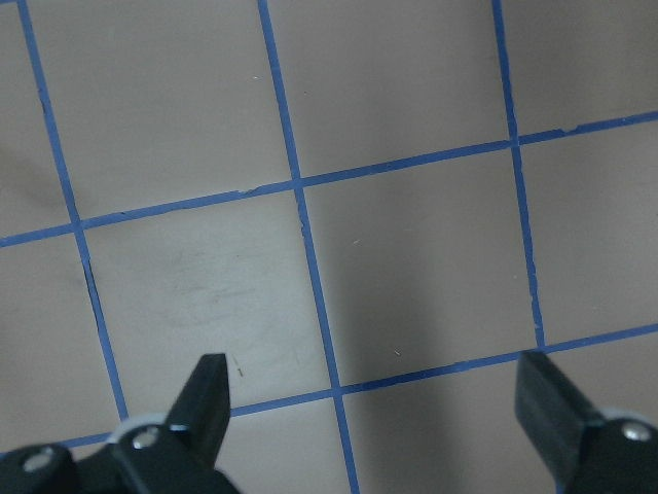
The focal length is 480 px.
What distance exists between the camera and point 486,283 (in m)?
0.537

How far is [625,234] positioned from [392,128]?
0.947ft

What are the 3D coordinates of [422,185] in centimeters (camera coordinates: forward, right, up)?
(52.0, 9.1, 6.4)

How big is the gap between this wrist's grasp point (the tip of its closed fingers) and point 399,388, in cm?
41.1

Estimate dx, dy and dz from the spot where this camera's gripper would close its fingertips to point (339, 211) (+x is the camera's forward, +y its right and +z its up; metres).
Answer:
(0.360, -0.009, 0.075)

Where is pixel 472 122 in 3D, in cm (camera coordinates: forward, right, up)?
(51.4, 14.4, 13.1)

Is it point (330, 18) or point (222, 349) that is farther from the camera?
point (222, 349)

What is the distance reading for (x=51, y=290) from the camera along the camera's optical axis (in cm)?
51.5

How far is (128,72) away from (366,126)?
251 millimetres

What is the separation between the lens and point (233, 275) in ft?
1.713

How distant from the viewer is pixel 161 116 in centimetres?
49.8

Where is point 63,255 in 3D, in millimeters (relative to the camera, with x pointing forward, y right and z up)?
(511, -292, -11)

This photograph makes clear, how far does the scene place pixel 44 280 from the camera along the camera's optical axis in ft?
1.683

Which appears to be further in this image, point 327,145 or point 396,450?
point 396,450

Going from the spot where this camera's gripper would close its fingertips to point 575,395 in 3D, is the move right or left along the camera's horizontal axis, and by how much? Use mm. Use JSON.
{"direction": "right", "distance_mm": 46}

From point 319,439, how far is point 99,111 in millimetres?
428

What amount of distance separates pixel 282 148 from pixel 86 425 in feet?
1.234

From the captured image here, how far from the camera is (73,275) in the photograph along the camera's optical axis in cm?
51.4

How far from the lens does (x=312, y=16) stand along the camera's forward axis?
1.619ft

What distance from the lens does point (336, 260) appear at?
0.526m

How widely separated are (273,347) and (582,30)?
0.475 m

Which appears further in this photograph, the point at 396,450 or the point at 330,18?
the point at 396,450

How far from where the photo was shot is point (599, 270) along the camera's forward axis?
1.775ft

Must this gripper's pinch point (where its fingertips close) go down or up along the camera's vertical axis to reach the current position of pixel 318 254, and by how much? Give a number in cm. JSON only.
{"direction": "up", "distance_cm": 2.8}

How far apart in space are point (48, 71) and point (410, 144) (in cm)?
38.0
